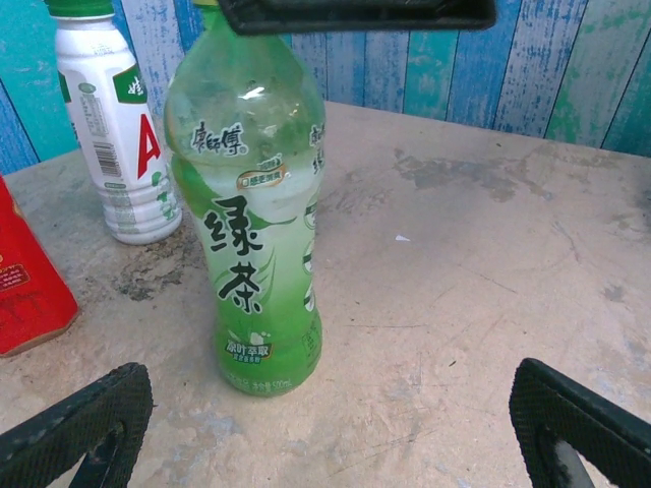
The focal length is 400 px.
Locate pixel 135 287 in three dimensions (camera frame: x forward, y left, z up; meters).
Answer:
(0.319, 0.154, -0.034)

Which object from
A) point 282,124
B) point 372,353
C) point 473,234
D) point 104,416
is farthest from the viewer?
point 473,234

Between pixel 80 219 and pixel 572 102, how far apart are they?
0.672 meters

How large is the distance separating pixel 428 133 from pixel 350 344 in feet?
1.388

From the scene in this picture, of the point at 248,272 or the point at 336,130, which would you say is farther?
the point at 336,130

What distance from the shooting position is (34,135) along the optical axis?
0.512m

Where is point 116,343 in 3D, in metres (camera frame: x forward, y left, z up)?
(0.272, 0.146, -0.068)

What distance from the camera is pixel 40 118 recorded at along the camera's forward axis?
1.684ft

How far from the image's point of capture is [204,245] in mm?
186

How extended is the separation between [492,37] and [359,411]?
23.51 inches

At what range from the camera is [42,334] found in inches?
10.49

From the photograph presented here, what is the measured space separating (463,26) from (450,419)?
201 millimetres

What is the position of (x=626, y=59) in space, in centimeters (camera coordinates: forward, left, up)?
(53.0, -40.3, 25.0)

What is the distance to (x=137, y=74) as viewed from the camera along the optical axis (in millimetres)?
304

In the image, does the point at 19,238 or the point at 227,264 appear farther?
the point at 19,238

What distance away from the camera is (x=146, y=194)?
0.338m

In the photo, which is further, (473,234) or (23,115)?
(23,115)

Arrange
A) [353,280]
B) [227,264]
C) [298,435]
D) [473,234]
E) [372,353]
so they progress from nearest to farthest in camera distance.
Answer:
[227,264] → [298,435] → [372,353] → [353,280] → [473,234]

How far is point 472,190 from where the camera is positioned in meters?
0.450

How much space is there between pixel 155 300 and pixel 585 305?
1.087 ft

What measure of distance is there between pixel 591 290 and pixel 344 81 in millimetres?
594

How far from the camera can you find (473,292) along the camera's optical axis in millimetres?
314

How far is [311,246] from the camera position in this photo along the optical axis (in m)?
0.200
